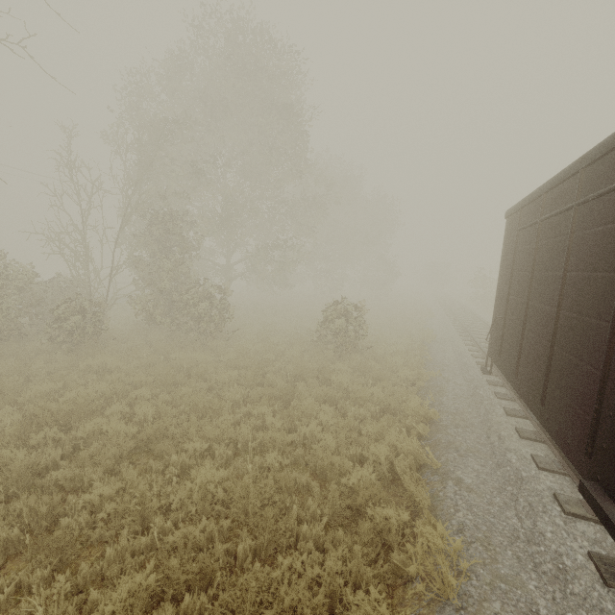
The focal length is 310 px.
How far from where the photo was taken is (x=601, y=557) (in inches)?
140

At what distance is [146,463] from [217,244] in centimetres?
2081

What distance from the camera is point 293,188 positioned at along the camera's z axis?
3028cm

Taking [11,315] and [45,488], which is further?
[11,315]

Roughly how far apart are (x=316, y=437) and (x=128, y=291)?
91.9 feet

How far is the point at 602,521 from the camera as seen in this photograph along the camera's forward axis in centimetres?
265

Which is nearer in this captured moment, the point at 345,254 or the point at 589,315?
the point at 589,315

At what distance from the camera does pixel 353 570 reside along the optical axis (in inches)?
143

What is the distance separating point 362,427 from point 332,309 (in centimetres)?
636

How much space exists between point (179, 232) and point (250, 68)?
9311mm

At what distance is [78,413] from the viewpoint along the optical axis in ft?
22.0

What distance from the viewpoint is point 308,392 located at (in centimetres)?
866

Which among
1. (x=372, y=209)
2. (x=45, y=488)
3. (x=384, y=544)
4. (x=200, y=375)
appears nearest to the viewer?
(x=384, y=544)

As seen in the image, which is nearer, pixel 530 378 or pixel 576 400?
pixel 576 400

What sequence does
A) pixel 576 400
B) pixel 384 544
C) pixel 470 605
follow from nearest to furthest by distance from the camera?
pixel 470 605, pixel 576 400, pixel 384 544

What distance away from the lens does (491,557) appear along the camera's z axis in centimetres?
370

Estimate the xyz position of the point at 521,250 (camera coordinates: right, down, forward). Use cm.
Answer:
(432, -116, 621)

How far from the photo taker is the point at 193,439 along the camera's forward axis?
611 cm

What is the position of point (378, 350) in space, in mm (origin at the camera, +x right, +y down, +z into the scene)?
(2914, 1764, 12688)

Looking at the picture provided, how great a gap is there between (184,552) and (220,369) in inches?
253

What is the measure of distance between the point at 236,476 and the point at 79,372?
271 inches

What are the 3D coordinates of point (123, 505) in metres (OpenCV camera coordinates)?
(-2.61, 2.82, 4.36)

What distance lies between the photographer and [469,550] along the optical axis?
3803mm
